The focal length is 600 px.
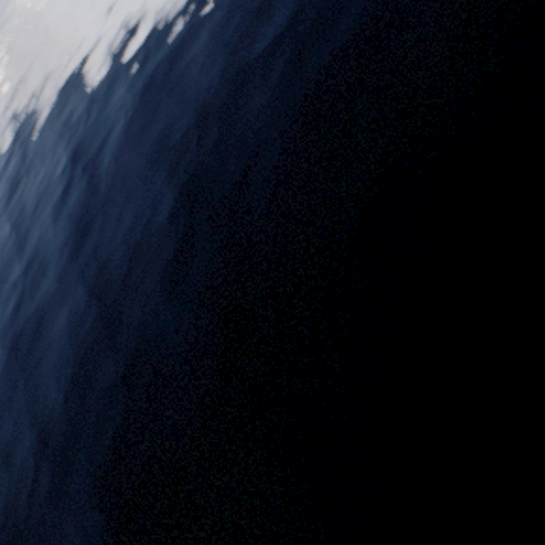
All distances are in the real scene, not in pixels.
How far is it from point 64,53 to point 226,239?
1799 inches

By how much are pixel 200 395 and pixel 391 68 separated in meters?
15.9

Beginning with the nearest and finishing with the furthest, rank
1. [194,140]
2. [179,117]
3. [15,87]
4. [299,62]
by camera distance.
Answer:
[299,62] < [194,140] < [179,117] < [15,87]

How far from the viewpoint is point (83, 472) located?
104 feet

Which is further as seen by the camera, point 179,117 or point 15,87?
point 15,87

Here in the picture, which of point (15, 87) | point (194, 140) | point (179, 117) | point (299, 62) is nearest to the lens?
point (299, 62)

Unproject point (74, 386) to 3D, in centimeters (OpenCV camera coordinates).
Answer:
(-1063, 568, 3527)

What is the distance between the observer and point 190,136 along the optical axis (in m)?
35.4

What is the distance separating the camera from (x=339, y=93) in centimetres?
2629

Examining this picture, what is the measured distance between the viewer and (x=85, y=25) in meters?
61.9

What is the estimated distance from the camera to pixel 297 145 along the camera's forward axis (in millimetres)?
27300

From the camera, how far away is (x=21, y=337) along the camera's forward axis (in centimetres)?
4316

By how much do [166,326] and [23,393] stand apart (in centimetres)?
1431

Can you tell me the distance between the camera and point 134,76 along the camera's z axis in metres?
45.8

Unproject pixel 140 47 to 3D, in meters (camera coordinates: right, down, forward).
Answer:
(-10.90, -18.49, 47.26)

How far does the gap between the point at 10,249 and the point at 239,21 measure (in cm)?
2851

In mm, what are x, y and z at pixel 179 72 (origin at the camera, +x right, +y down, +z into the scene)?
(-6435, -13884, 39927)

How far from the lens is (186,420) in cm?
2701

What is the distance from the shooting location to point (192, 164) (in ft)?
112

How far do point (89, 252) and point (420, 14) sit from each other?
26067 mm

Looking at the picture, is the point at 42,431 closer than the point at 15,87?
Yes

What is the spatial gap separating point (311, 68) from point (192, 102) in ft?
35.5

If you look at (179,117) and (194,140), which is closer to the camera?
(194,140)
